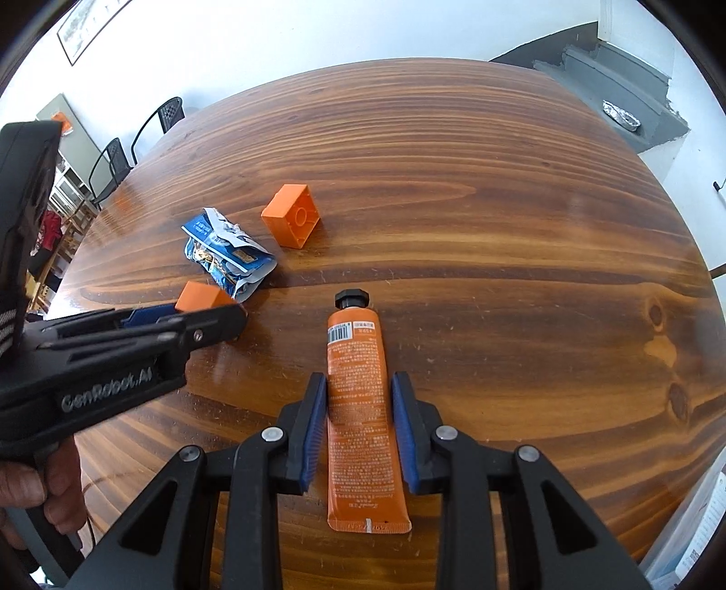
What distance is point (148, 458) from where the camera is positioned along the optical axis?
0.421 feet

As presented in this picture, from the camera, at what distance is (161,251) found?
0.221 metres

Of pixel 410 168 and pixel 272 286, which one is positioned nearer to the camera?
pixel 272 286

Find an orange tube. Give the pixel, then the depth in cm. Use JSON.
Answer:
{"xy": [358, 400], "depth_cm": 10.5}

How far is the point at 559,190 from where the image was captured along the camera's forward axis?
0.167 metres

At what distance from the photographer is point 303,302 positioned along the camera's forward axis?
6.30 inches

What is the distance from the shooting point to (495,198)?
6.76 inches

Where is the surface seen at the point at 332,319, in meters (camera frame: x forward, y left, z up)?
(0.127, 0.012, -0.004)

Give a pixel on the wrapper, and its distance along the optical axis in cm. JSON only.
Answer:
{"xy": [226, 252], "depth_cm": 15.8}

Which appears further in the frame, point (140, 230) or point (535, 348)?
point (140, 230)

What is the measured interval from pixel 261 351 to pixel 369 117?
27.3 centimetres

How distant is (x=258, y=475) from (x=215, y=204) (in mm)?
253

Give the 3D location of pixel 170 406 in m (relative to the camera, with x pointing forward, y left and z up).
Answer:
(0.144, 0.122, -0.062)

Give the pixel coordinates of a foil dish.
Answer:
(620, 115)

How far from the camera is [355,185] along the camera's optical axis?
0.201m

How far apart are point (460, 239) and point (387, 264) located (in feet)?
0.159

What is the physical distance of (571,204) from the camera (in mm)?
159

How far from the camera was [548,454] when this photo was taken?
97 mm

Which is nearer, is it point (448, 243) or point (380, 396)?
point (380, 396)

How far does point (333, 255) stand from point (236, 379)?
95 millimetres
